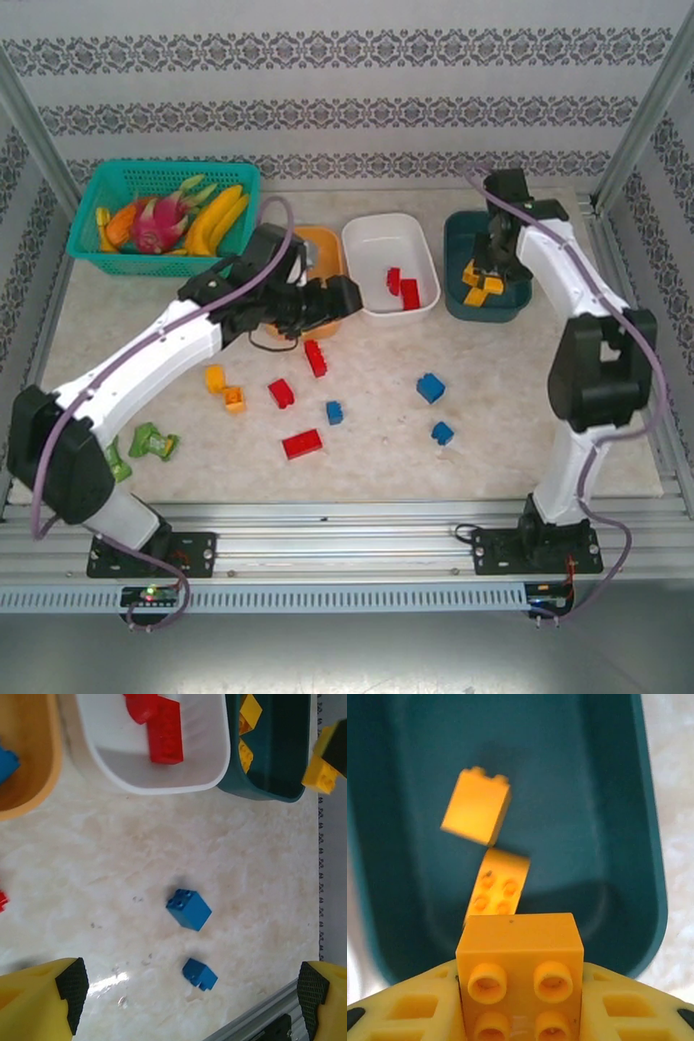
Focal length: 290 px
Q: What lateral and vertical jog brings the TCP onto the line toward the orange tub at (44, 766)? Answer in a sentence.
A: The lateral and vertical move bringing the gripper in line with the orange tub at (44, 766) is 10.8cm to the left and 4.9cm up.
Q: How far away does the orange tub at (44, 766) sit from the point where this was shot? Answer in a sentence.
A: The orange tub at (44, 766) has a depth from the camera of 20.5cm.
